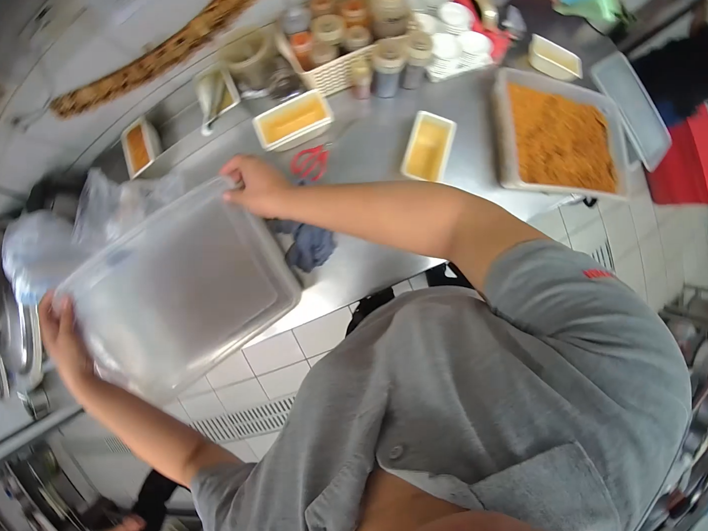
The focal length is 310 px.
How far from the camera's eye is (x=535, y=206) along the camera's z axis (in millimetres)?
620

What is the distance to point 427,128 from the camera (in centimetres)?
58.2

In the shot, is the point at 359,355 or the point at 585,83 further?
the point at 585,83

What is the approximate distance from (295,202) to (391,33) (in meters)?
0.411

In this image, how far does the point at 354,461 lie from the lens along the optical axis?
0.570 feet

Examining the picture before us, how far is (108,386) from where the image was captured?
315mm

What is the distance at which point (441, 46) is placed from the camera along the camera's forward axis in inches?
19.47

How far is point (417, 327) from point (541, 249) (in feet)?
0.411

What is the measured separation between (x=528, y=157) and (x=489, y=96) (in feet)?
0.536

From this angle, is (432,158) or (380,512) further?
(432,158)

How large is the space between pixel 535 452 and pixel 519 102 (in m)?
0.689

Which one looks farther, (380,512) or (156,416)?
(156,416)

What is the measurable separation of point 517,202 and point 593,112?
0.345 metres

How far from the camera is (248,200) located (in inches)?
15.47

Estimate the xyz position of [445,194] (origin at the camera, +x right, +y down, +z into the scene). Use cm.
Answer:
(9.7, -7.5, 31.3)

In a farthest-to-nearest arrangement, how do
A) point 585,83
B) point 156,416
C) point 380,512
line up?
1. point 585,83
2. point 156,416
3. point 380,512

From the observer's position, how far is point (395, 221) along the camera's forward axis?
328 mm

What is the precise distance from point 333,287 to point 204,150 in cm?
46.5

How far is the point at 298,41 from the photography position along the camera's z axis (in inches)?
17.87

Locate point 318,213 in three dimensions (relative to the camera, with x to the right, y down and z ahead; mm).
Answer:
(-42, -61, 358)

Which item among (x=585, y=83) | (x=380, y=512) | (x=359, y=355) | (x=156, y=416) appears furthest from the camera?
(x=585, y=83)

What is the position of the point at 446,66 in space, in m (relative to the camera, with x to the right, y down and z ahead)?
(0.199, -0.422, 0.534)

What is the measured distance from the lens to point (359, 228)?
0.345m
